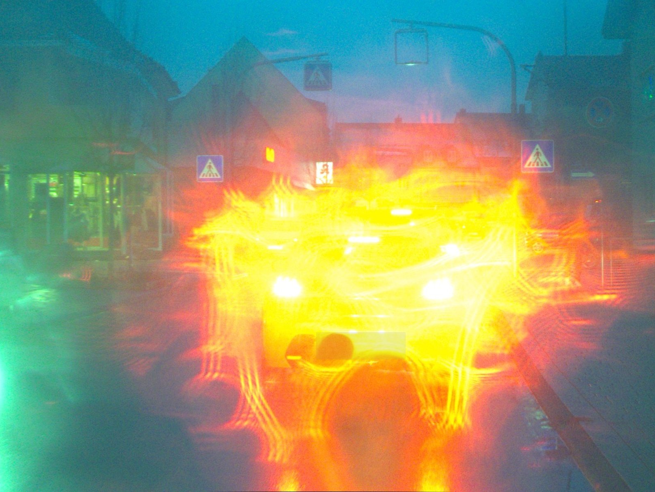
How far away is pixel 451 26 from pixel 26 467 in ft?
83.5

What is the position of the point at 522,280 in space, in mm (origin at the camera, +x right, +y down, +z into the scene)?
(4530, 787, 32592)

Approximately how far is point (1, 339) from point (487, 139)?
15.9 metres

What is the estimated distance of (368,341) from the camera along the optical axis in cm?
1106

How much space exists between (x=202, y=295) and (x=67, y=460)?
31202 mm

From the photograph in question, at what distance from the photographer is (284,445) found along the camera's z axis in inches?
437

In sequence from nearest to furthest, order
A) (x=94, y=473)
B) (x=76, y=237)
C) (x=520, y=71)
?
(x=94, y=473)
(x=520, y=71)
(x=76, y=237)

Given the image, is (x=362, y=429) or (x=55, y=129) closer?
(x=362, y=429)

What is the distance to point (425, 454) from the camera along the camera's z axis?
36.4 ft

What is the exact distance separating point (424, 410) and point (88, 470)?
3.47 meters

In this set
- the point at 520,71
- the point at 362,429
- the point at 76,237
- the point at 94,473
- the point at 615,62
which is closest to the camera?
the point at 94,473

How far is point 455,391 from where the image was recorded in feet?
36.5

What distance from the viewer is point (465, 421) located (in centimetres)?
1108

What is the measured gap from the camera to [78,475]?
8.24 metres

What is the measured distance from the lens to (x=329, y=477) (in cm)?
1120

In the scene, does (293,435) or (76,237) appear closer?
(293,435)

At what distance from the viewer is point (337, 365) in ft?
36.4

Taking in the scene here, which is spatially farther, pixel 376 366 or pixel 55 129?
pixel 55 129

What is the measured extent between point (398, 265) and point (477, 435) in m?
1.48

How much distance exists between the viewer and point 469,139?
3272cm

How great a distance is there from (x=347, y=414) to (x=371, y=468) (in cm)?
46

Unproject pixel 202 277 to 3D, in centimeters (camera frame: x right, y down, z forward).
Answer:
(-354, 89, 3970)

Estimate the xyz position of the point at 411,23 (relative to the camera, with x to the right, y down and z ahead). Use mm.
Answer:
(1962, -5153, 32712)
